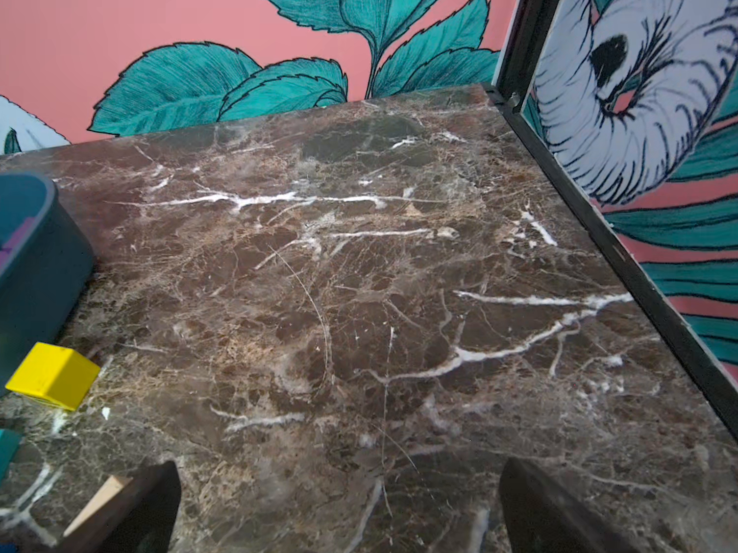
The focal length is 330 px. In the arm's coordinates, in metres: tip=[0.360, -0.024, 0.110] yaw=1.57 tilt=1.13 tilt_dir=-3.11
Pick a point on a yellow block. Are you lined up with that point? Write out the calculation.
Yellow block: at (55, 374)
Going straight down, the gripper lands at: (348, 523)
Error right in the image ≈ -0.175 m
Error up in the image ≈ 0.069 m
Image right, in the arm's axes = (cos(yaw), sin(yaw)) = (cos(1.57), sin(1.57)) = (0.001, 1.000)
Image up, in the arm's axes = (-sin(yaw), cos(yaw)) = (-1.000, 0.001)
Move = error right × image right + error up × image up = -0.175 × (0.001, 1.000) + 0.069 × (-1.000, 0.001) = (-0.069, -0.175) m
Target = tip + move = (0.360, -0.024) + (-0.069, -0.175) = (0.291, -0.199) m
Distance to move = √((-0.069)² + (-0.175)²) = 0.188 m
Lined up (within 0.02 m)? 0.188 ≥ 0.02, so no
